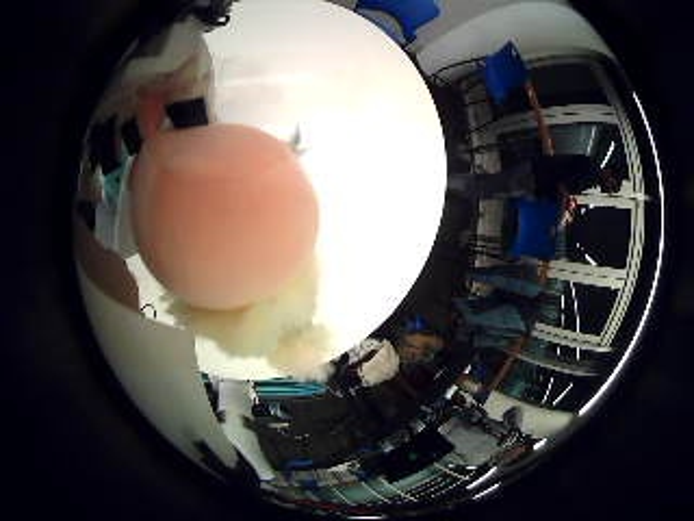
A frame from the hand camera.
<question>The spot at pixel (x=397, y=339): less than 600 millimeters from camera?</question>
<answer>No</answer>
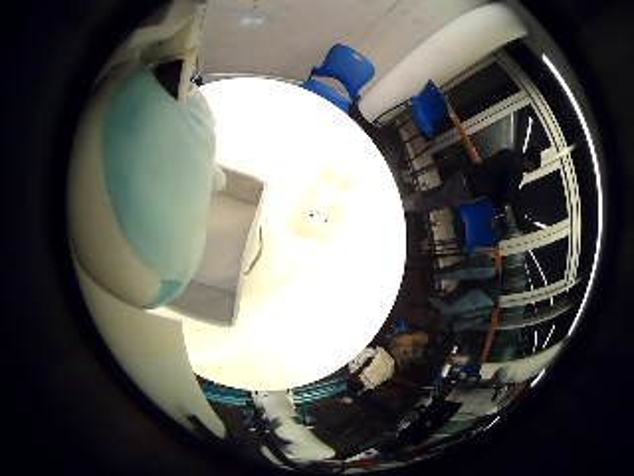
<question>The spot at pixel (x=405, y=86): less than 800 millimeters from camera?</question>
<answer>No</answer>
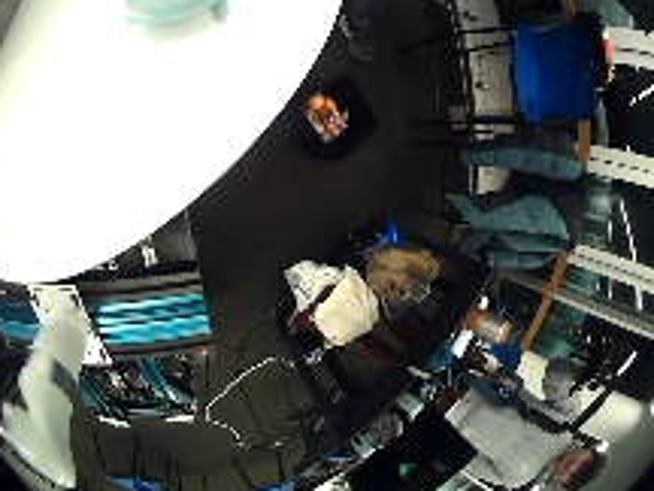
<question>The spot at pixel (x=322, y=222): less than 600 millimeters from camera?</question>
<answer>No</answer>
